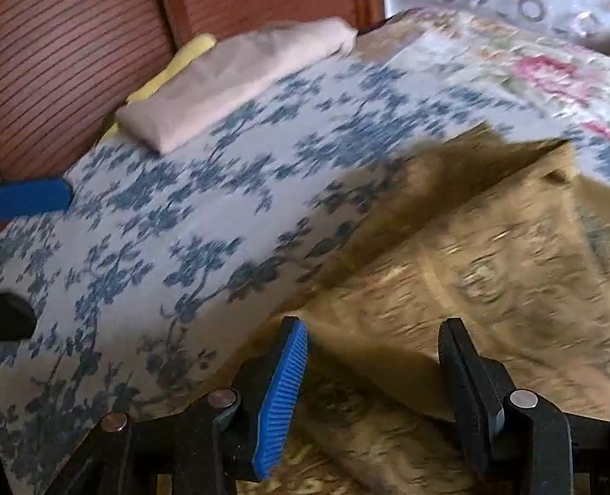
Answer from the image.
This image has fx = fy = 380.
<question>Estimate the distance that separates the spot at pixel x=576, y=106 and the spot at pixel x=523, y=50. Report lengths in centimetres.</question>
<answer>35.3</answer>
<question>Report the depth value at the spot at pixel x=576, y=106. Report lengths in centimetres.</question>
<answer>66.2</answer>
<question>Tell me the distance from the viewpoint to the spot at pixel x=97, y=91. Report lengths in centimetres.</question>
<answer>64.0</answer>
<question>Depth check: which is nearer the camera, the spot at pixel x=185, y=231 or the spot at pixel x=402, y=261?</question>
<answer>spot at pixel x=402, y=261</answer>
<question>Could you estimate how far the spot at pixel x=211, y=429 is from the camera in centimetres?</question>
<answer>7.1</answer>
